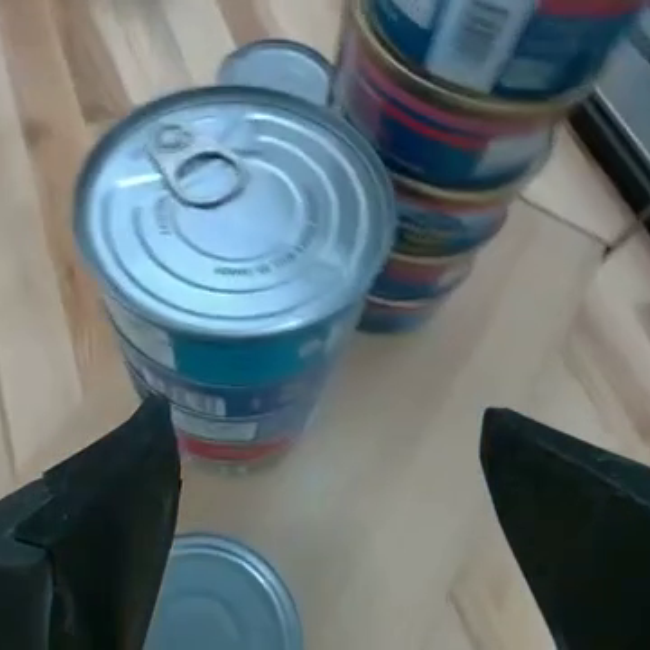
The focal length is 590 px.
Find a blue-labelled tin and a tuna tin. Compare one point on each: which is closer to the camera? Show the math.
Blue-labelled tin: at (235, 204), depth ≈ 16.2 cm
Tuna tin: at (461, 143), depth ≈ 18.8 cm
Comparison: 16.2 < 18.8
Closer to the camera: blue-labelled tin
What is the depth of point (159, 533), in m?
0.092
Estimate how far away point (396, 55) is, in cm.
17.6
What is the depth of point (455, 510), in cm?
28.6
